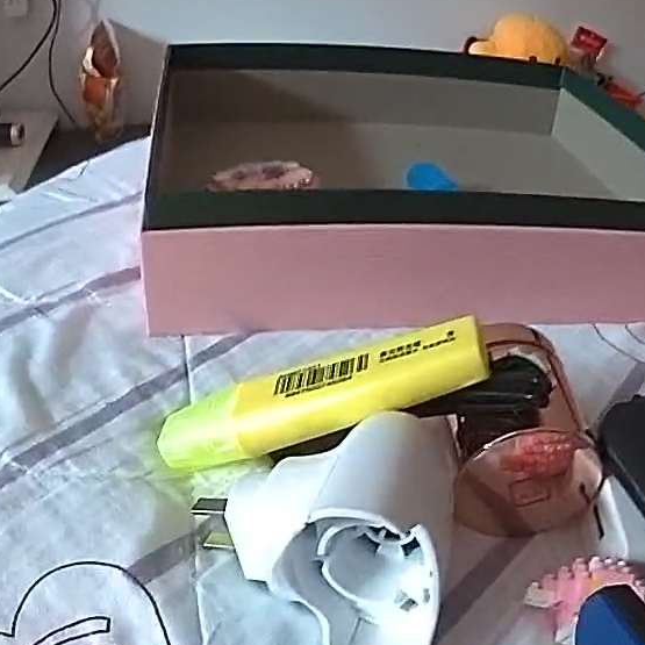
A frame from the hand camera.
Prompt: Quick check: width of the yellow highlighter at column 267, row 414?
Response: Something like 2.1 centimetres.

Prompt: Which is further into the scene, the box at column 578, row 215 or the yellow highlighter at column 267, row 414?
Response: The farther one is the box.

